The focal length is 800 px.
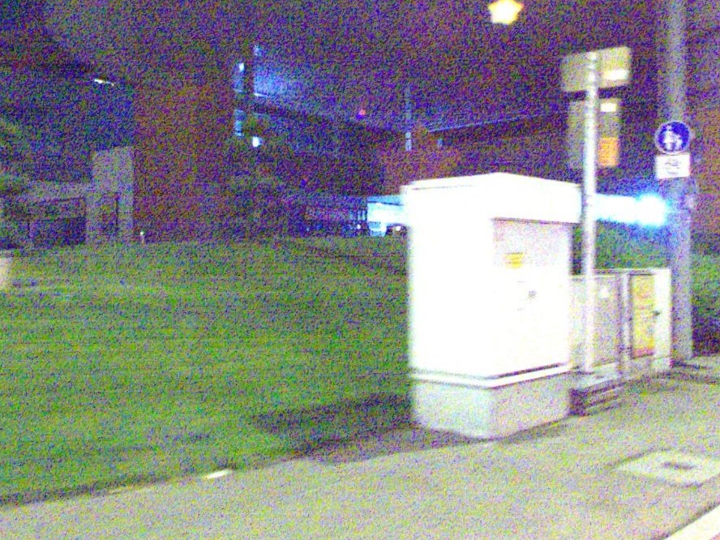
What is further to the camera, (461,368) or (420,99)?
(420,99)

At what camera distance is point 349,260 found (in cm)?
1407

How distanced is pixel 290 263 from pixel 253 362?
5983 mm

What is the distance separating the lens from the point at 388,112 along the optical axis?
58419mm

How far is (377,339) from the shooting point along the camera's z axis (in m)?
9.21

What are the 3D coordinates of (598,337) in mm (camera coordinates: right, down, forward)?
(2308, 635, 8420)

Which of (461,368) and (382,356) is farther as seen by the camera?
(382,356)

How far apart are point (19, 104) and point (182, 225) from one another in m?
14.7

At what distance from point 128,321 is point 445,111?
173 ft

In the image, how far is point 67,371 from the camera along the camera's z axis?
5989 millimetres

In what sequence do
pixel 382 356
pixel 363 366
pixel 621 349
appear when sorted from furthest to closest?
1. pixel 621 349
2. pixel 382 356
3. pixel 363 366

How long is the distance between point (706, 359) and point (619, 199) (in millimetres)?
61593

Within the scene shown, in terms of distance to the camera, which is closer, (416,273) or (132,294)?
(416,273)

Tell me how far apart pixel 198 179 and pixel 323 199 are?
971cm

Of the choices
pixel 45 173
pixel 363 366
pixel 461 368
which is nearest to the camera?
pixel 461 368

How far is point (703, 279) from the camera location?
1229 centimetres

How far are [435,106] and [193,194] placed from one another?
19309 mm

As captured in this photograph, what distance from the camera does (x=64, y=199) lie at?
55.4 meters

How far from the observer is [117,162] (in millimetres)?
51169

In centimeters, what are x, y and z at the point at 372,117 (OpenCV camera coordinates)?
(80, -1086, 6042)

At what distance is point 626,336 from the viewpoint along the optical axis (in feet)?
29.8

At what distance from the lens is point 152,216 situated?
48543 mm

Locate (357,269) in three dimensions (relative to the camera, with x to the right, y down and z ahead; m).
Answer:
(-0.09, 0.00, 13.38)
